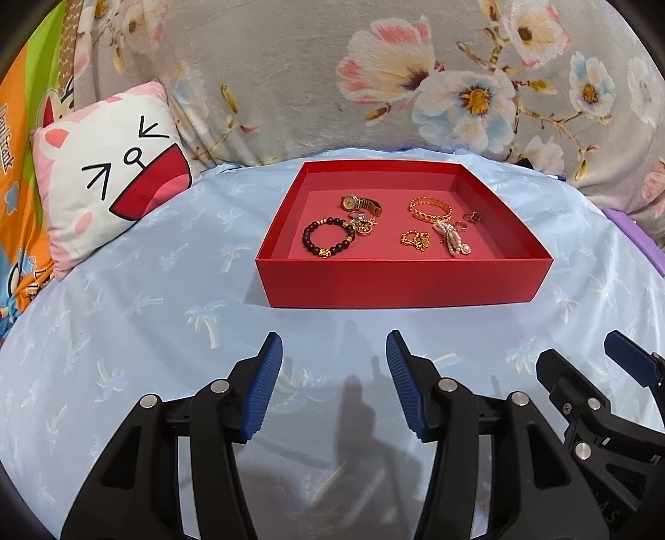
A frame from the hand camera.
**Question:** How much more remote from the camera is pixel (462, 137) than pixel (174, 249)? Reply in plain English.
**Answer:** Compared with pixel (174, 249), pixel (462, 137) is farther from the lens by 129 mm.

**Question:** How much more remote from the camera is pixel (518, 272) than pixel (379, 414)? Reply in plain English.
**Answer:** Compared with pixel (379, 414), pixel (518, 272) is farther from the lens by 32 mm.

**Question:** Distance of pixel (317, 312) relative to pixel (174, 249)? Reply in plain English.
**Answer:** As the crow flies, pixel (174, 249) to pixel (317, 312) is 221 mm.

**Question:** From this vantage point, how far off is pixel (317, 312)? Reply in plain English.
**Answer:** Measured from the camera, pixel (317, 312) is 196 mm away.

